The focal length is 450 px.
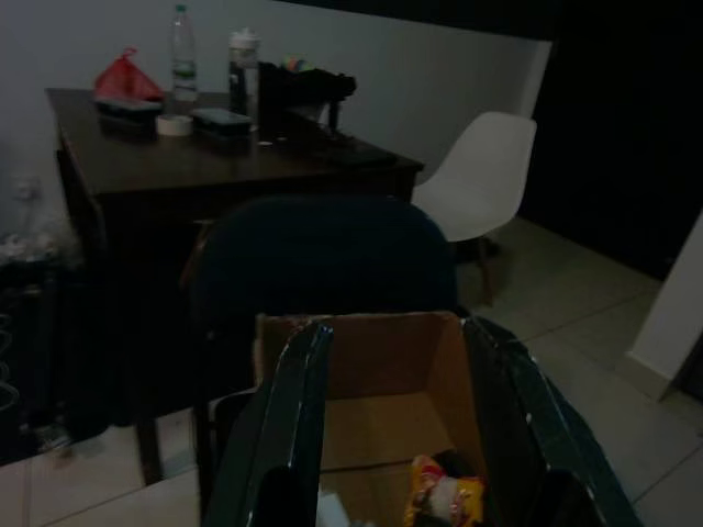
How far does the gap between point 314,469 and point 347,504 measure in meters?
0.560

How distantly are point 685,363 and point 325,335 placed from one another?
1625 millimetres

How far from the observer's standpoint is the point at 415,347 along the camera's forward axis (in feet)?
2.322

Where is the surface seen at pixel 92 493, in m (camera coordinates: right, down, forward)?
(-0.551, 0.482, 0.936)

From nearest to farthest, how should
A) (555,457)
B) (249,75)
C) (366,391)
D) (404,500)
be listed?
1. (555,457)
2. (404,500)
3. (366,391)
4. (249,75)

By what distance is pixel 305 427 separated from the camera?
0.077m

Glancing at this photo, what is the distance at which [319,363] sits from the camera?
9.2cm

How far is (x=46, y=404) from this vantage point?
96.7 centimetres

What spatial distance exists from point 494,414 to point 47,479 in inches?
46.62

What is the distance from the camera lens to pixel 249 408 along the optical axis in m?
0.079

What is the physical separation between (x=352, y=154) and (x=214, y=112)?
354 millimetres

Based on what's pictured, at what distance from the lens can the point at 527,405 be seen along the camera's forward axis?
0.245ft

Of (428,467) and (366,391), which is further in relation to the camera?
(366,391)

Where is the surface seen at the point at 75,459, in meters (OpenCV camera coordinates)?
(-0.626, 0.439, 0.998)

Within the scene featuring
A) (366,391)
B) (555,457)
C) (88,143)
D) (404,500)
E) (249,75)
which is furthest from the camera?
(249,75)

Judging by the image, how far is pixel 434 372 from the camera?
0.729 meters

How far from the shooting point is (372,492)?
590 mm

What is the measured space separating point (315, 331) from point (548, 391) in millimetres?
47

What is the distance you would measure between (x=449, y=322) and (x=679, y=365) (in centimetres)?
106.0

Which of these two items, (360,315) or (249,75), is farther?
(249,75)

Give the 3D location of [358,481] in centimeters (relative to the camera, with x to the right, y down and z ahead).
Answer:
(0.3, 29.3, 60.1)

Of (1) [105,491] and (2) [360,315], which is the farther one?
(1) [105,491]

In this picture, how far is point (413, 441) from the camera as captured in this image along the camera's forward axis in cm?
66.4
